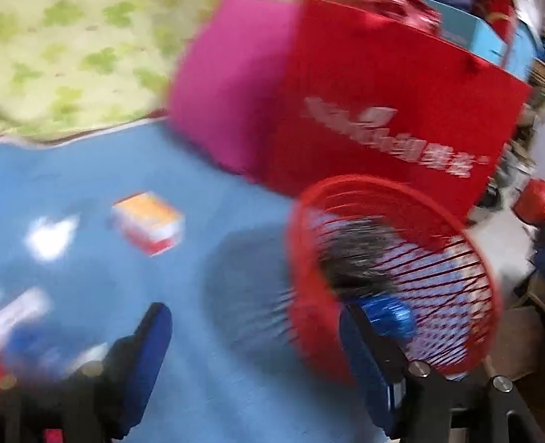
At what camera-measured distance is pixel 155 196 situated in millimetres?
482

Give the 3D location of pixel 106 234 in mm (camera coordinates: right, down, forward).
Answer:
(-240, 17, 400)

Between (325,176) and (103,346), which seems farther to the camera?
(325,176)

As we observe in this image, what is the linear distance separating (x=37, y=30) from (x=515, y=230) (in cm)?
245.2

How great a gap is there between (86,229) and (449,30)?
2.680 ft

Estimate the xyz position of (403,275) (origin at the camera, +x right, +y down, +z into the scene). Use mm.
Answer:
(179, 72, 388)

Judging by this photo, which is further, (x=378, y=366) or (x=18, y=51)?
(x=18, y=51)

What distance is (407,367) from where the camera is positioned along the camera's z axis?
7.6 centimetres

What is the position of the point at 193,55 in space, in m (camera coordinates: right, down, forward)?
(-0.166, -0.363, 0.587)

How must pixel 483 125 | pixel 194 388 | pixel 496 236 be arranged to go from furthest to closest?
pixel 496 236 > pixel 483 125 > pixel 194 388

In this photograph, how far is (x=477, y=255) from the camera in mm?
303

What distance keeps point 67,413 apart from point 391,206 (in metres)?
0.38

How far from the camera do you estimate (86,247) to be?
37.5 centimetres

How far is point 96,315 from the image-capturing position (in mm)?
302

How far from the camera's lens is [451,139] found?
1.153 feet

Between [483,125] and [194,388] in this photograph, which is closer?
[194,388]

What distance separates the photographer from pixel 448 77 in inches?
11.69

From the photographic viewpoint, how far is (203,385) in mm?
267

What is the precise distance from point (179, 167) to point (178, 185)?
63mm

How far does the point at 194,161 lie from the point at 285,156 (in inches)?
8.08

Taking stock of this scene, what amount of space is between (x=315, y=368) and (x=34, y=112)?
0.88m

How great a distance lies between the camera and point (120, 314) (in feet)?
1.01

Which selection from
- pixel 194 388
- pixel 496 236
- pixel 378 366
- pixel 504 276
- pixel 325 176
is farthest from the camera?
pixel 496 236
